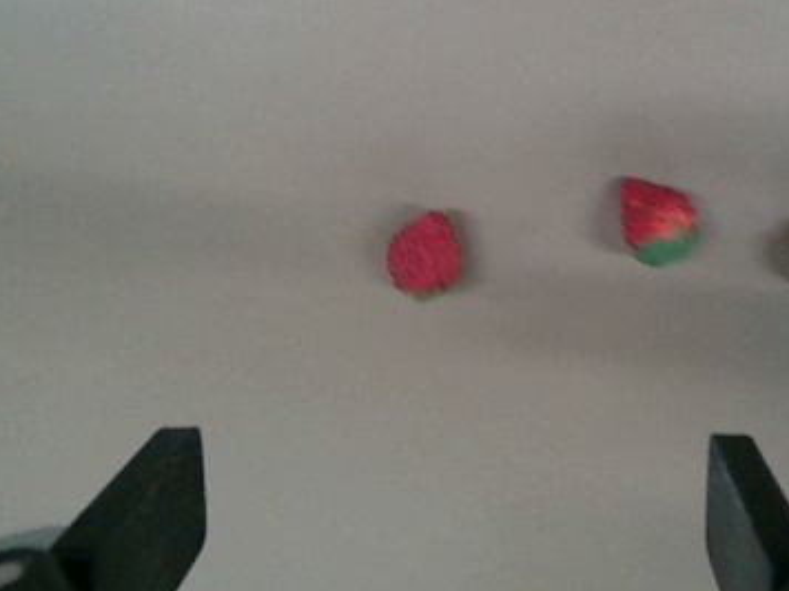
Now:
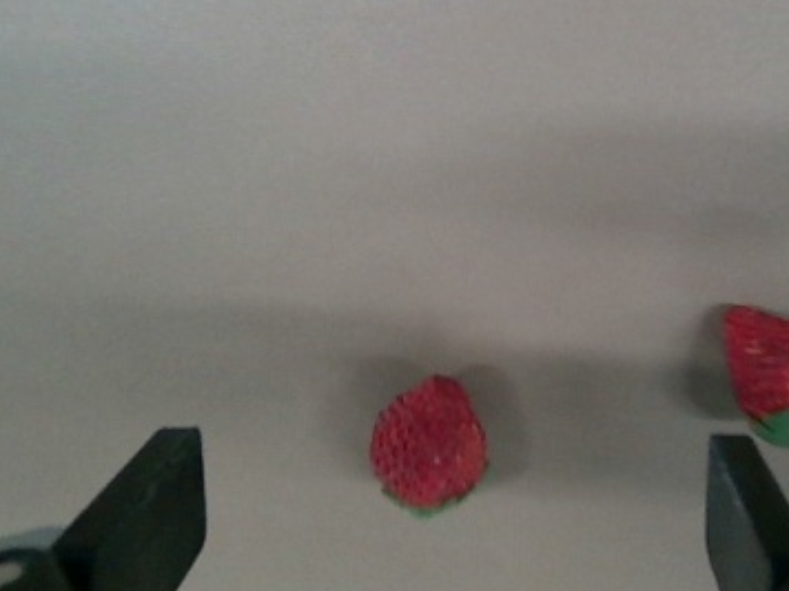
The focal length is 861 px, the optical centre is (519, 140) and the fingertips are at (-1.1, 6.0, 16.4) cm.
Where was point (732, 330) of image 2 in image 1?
[625, 192]
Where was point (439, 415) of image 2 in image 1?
[432, 233]
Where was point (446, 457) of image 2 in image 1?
[436, 260]
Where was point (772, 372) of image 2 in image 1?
[645, 216]
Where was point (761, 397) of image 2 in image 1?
[639, 232]
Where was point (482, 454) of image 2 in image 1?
[459, 263]
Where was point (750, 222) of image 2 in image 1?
[642, 123]
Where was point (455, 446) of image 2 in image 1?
[442, 253]
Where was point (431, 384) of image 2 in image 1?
[427, 216]
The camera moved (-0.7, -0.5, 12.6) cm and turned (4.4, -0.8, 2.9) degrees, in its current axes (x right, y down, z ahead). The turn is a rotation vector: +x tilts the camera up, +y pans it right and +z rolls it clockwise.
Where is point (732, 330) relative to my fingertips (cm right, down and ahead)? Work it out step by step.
In image 1: (625, 192)
Lens distortion: small
Corrected for the turn = (625, 192) rotated by (-4.4, 0.8, -2.9) degrees = (642, 253)
Parallax in x = 642 − 732 = -90 px
Pixels from centre = 642 − 519 = 123 px
Depth = (focal length × move right − pixels from centre × move ahead) ÷ parallax = (861 × (-0.7) − 123 × 12.6) ÷ (-90) = (-602.7 − 1549.8) ÷ (-90) = -2152.5 ÷ (-90) = 23.9 cm
Right of the camera = (x − centre x) × depth ÷ focal length = (732 − 519) × 23.9 ÷ 861 = 5.9 cm
Down from the camera = (y − centre y) × depth ÷ focal length = (330 − 140) × 23.9 ÷ 861 = 5.3 cm
Offset = (right, down, depth) − fingertips = (5.9, 5.3, 23.9) − (-1.1, 6.0, 16.4) = (7.0, -0.7, 7.5) cm
Between the fingers? no
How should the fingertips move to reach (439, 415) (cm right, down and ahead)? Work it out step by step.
In image 1: (432, 233)
Lens distortion: small
Corrected for the turn = (432, 233) rotated by (-4.4, 0.8, -2.9) degrees = (450, 304)
Parallax in y = 304 − 415 = -111 px
Pixels from centre = 304 − 140 = 164 px
Depth = (focal length × move down − pixels from centre × move ahead) ÷ parallax = (861 × (-0.5) − 164 × 12.6) ÷ (-111) = (-430.5 − 2066.4) ÷ (-111) = -2496.9 ÷ (-111) = 22.5 cm
Right of the camera = (x − centre x) × depth ÷ focal length = (439 − 519) × 22.5 ÷ 861 = -2.1 cm
Down from the camera = (y − centre y) × depth ÷ focal length = (415 − 140) × 22.5 ÷ 861 = 7.2 cm
Offset = (right, down, depth) − fingertips = (-2.1, 7.2, 22.5) − (-1.1, 6.0, 16.4) = (-1.0, 1.2, 6.1) cm
Between the fingers? no
